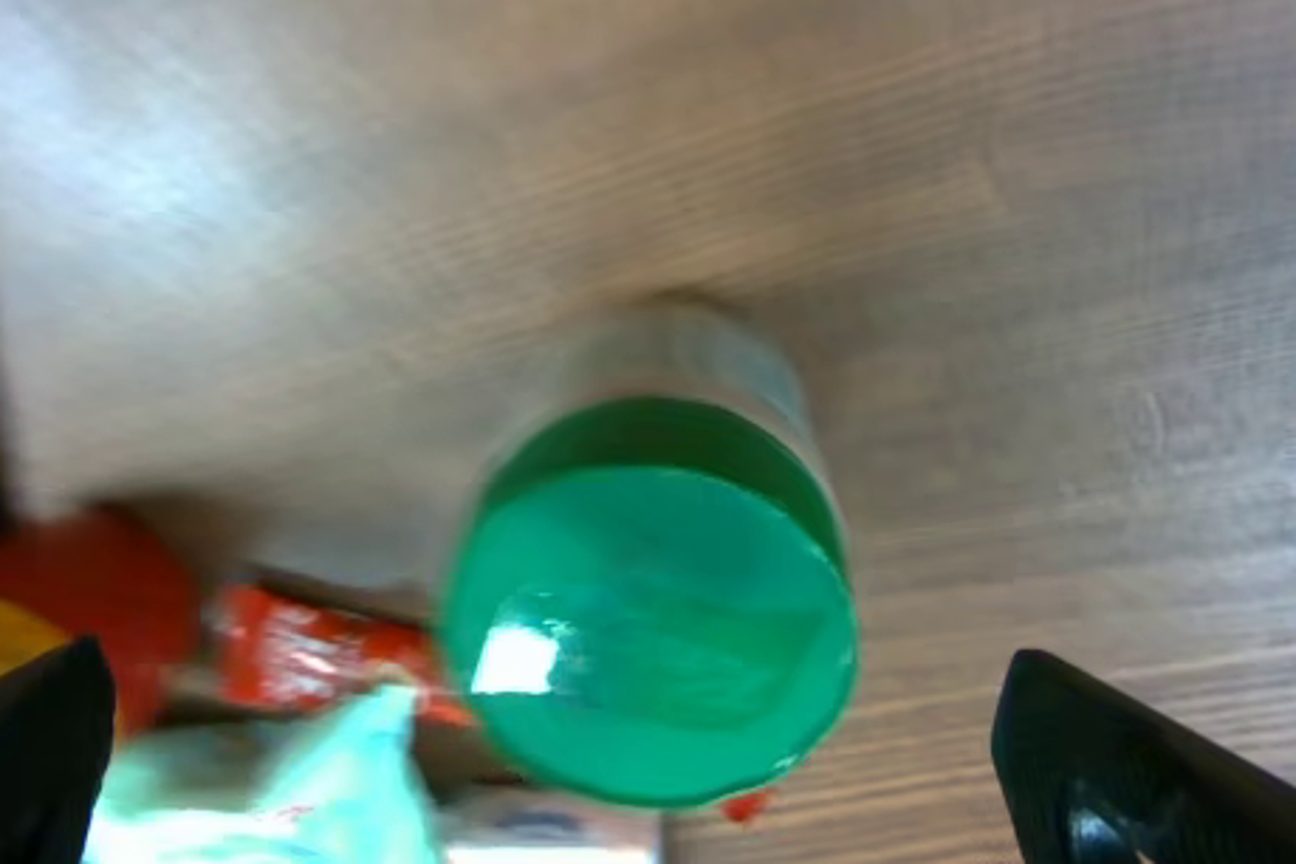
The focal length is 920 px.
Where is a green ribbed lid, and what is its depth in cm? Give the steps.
Location: (648, 628)
Edges: (442, 643), (844, 566)
Span in pixels = sqrt((844 - 442)^2 + (643 - 566)^2) = 409 px
True span: about 6.5 cm
Depth = focal length * true span / span in pixels = 920 * 6.5 / 409 = 14.6 cm
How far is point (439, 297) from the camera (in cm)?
21.8
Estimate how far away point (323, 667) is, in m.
0.25
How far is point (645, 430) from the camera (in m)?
0.14
